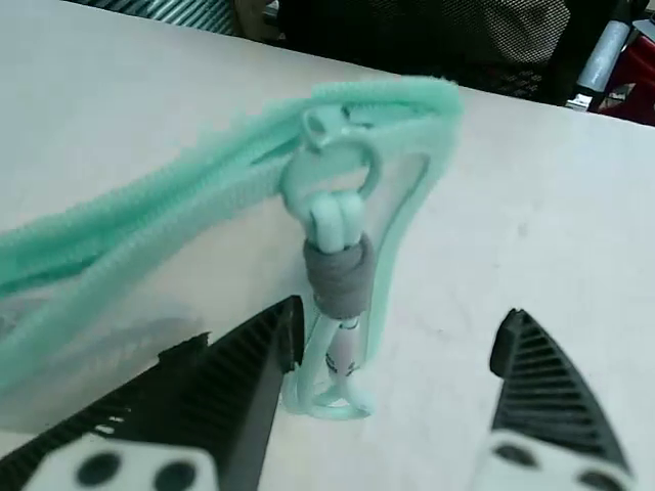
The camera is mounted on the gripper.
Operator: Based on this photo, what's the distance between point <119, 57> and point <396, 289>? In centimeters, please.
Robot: 36.3 centimeters.
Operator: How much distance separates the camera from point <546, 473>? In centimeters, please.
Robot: 7.0 centimeters.
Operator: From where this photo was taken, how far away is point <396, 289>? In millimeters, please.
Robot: 312 millimeters.
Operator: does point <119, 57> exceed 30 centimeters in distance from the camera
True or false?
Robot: True.
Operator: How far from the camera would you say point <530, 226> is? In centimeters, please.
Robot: 33.8 centimeters.
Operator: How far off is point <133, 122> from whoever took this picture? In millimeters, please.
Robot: 409 millimeters.
